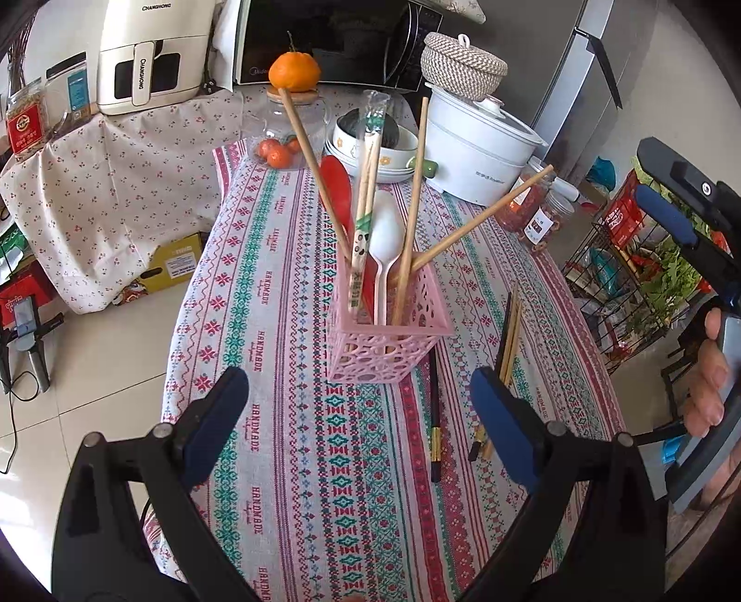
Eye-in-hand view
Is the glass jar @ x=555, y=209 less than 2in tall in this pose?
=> nope
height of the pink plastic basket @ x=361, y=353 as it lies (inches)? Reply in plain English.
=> I'd say 3.8in.
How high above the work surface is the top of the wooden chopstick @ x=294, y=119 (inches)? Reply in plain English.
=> Its top is 7.3in up.
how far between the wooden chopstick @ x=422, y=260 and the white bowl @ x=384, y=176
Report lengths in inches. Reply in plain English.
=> Approximately 10.7in.
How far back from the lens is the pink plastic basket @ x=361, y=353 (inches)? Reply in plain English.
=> Roughly 7.8in from the viewpoint.
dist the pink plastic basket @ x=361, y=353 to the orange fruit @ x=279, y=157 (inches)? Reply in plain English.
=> ~13.9in
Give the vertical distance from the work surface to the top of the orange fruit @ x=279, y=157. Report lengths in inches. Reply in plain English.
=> It reaches 1.3in.
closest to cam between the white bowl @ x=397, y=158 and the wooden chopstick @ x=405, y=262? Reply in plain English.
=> Looks like the wooden chopstick.
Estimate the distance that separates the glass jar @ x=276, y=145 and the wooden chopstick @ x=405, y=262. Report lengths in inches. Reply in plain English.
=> About 13.0in apart.
